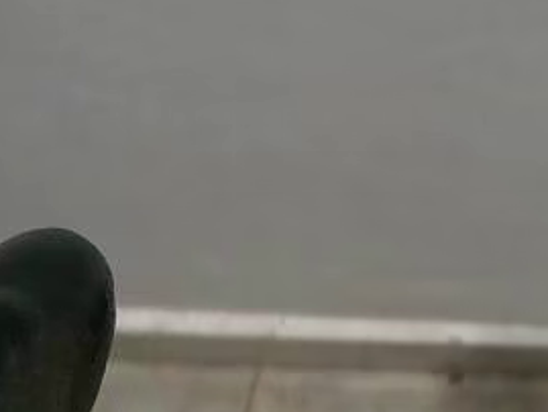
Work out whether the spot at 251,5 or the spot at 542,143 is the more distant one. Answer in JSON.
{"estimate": "spot at 542,143"}
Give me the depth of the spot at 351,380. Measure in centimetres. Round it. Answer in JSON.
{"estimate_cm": 70}
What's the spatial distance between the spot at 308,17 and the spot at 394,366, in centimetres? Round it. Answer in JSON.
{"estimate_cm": 41}
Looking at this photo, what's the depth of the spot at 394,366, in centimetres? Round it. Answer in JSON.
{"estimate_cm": 67}
